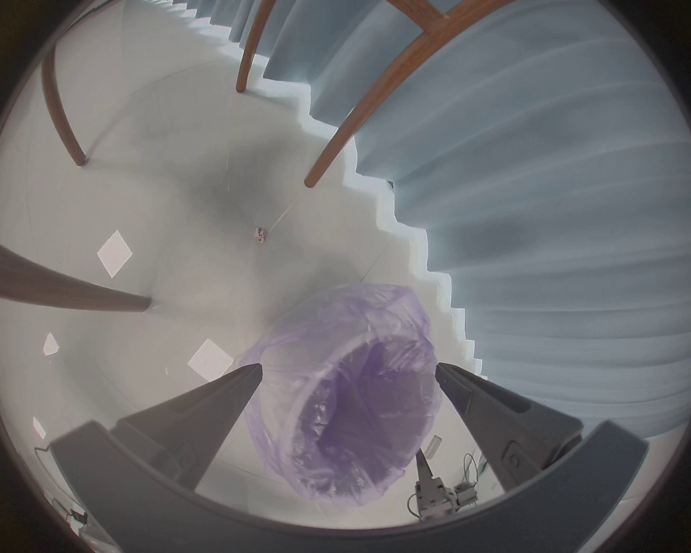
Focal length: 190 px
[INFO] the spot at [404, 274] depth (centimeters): 59
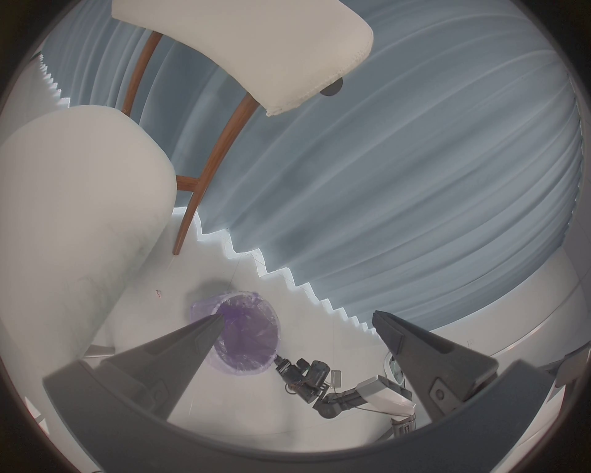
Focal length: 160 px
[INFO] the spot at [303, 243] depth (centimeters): 72
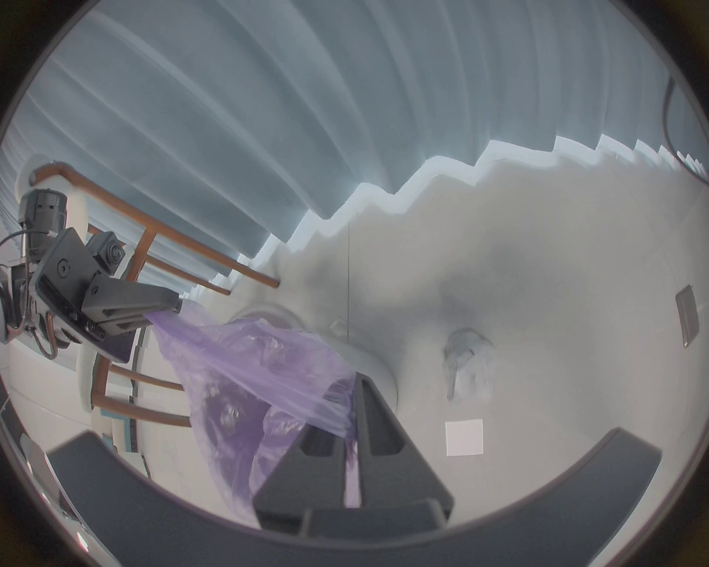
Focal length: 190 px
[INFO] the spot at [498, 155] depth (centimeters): 38
